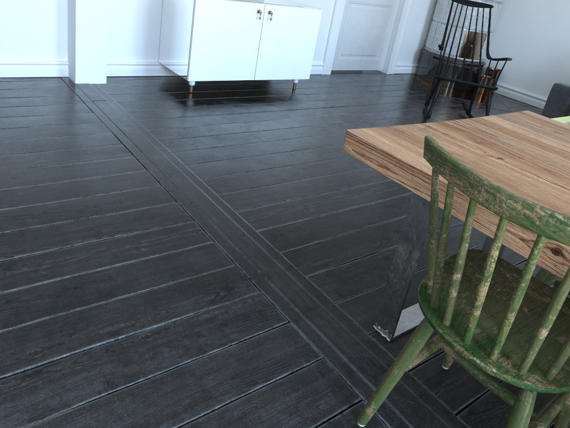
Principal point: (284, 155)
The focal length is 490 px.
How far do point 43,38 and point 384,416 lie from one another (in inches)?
131

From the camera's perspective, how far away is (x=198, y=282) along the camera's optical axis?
1756mm

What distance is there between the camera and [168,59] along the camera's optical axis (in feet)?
12.9

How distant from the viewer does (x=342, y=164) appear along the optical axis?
3020 mm

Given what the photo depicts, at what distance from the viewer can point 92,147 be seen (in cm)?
264

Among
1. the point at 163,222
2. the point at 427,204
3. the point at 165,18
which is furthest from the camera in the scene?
the point at 165,18

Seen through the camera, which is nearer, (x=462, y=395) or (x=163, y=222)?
(x=462, y=395)

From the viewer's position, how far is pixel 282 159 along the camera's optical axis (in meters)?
2.93

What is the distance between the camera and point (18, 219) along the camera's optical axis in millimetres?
1921

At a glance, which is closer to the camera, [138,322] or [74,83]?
[138,322]

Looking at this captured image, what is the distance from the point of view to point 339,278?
75.7 inches

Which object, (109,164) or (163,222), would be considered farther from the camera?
(109,164)

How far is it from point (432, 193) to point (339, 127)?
2.62m

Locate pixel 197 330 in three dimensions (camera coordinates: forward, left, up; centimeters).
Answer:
(154, 27, -55)

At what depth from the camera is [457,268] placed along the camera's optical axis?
3.30ft

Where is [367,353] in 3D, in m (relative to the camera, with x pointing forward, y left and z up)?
(1.57, -0.27, -0.63)

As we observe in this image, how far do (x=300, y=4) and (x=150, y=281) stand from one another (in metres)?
6.94

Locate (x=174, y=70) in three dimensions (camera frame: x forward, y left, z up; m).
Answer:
(3.86, 0.87, 0.67)

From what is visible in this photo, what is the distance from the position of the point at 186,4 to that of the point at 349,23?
2.23 meters

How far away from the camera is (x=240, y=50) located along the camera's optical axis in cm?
386

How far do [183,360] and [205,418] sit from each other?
20 cm

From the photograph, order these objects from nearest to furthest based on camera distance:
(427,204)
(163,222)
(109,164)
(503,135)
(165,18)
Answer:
(427,204) < (503,135) < (163,222) < (109,164) < (165,18)

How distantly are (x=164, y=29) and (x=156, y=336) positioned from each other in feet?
9.66
